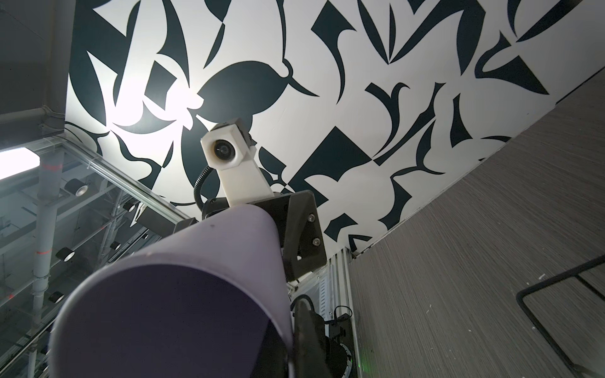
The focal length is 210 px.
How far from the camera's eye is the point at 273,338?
0.074 m

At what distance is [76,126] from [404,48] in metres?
0.918

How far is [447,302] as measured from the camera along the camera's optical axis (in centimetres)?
36.9

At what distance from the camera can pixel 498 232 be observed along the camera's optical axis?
36.4 cm

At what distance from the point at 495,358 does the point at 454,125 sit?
438mm

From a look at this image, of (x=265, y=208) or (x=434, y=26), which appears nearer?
(x=265, y=208)

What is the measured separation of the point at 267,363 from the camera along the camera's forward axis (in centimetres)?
6.2

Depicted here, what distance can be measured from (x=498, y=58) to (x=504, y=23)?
0.189ft

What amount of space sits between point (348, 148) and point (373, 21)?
0.849ft

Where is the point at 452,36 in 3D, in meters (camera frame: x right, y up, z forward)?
(0.334, 0.295, 0.430)

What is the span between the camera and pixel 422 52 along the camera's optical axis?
449mm

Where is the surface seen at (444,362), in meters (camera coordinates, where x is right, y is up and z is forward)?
(0.243, -0.250, 0.327)

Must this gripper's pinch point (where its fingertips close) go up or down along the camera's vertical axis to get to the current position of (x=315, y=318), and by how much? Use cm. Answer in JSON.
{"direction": "down", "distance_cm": 20.4}

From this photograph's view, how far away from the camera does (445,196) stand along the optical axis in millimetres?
495

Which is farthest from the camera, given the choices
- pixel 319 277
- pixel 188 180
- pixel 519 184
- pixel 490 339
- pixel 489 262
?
pixel 319 277

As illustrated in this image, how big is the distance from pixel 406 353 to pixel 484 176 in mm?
368

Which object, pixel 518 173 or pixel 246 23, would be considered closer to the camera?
pixel 518 173

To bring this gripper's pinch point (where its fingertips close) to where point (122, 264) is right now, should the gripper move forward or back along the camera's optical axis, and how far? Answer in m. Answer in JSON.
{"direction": "back", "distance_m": 0.029}

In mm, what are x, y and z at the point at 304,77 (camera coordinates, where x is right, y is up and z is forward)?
(36, 250, 499)

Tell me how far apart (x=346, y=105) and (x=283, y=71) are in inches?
6.70

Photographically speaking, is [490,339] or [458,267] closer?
[490,339]

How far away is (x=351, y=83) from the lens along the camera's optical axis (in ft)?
1.613

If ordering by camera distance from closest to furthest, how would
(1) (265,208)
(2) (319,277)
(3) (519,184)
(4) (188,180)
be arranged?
(1) (265,208), (3) (519,184), (4) (188,180), (2) (319,277)

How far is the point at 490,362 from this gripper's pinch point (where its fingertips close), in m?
0.377

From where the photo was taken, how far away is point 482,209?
0.409m

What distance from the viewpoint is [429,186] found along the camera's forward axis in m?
0.583

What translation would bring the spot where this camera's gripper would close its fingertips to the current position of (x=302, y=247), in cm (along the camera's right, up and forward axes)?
(1.4, 0.3, 9.4)
